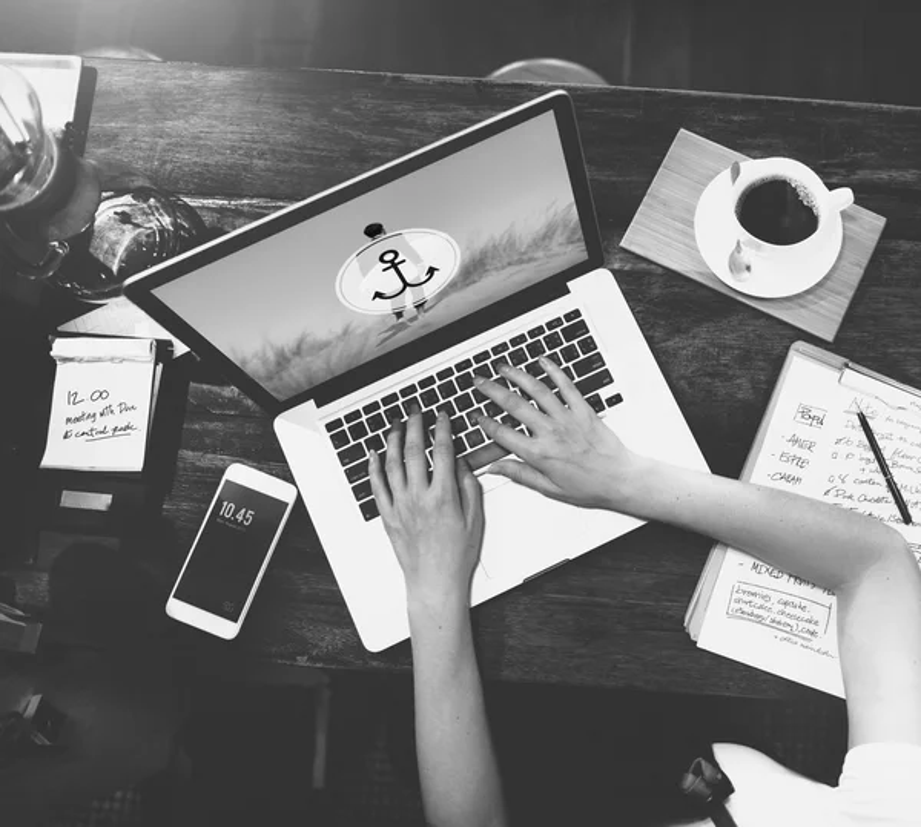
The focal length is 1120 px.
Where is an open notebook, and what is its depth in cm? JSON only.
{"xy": [102, 404], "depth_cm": 102.3}
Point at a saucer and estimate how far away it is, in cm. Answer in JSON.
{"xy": [766, 272], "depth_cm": 103.2}
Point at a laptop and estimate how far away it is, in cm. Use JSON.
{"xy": [424, 339], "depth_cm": 103.8}
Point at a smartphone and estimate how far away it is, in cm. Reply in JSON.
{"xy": [231, 551], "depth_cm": 103.4}
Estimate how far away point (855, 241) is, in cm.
104.9
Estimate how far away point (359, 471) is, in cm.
103.5
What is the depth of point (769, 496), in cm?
99.4
